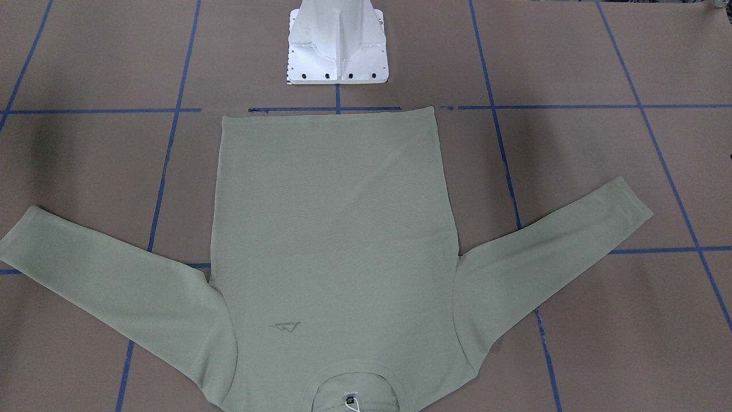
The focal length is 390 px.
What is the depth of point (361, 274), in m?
0.811
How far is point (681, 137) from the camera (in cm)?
101.4
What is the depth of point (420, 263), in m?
0.821
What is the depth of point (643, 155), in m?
0.976
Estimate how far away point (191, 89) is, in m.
1.007
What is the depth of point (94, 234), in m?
0.828
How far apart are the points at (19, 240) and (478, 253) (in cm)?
95.7
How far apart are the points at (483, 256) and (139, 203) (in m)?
0.759
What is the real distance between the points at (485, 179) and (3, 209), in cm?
106.7
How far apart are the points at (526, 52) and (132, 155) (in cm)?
106.6
